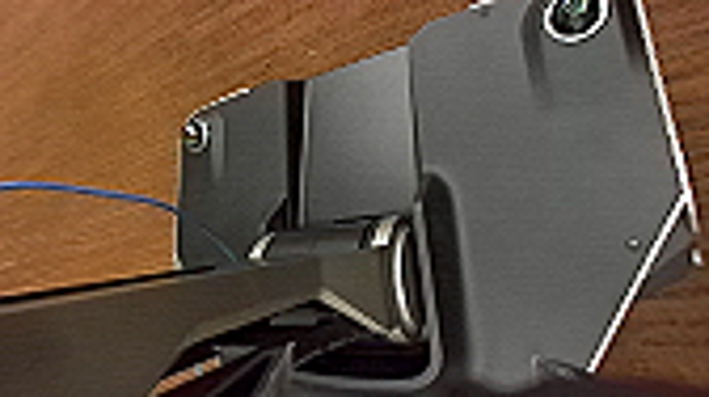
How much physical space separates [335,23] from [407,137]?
44.5 cm

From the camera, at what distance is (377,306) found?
0.316m

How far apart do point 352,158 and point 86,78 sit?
3.706ft

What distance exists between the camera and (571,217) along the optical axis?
358 mm

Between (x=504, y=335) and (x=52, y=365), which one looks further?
(x=504, y=335)

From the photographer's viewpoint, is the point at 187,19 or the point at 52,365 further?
the point at 187,19

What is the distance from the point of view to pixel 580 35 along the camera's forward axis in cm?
37.0

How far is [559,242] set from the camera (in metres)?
0.359

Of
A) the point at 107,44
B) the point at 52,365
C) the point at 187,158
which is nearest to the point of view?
the point at 52,365

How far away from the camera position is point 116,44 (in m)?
1.117

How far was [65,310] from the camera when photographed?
0.140 meters

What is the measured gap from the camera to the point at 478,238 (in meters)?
0.386

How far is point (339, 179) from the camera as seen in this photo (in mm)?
516

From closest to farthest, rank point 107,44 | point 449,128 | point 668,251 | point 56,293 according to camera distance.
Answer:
point 56,293 → point 668,251 → point 449,128 → point 107,44

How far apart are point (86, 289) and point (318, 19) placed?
2.557 feet

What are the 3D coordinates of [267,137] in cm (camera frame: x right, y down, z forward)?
(-12.2, -8.8, 54.7)

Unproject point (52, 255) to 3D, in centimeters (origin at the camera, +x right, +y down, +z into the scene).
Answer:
(-102.6, 19.4, 130.0)

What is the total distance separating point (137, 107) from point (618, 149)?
3.787 ft

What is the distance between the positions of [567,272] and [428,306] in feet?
0.432

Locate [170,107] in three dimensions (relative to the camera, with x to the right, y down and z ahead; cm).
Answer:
(-49.0, -24.6, 102.6)

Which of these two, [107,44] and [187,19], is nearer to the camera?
[187,19]

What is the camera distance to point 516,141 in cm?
39.0

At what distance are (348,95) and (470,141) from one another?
0.683 feet
